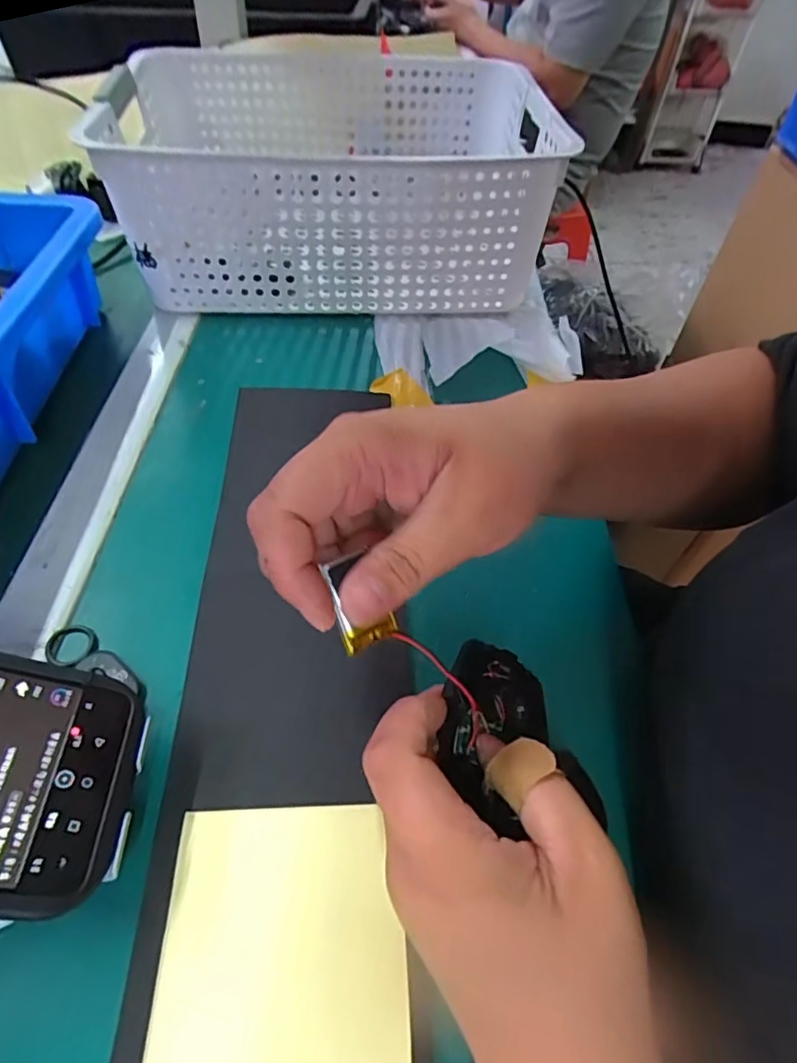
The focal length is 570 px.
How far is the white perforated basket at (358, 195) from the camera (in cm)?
50.4
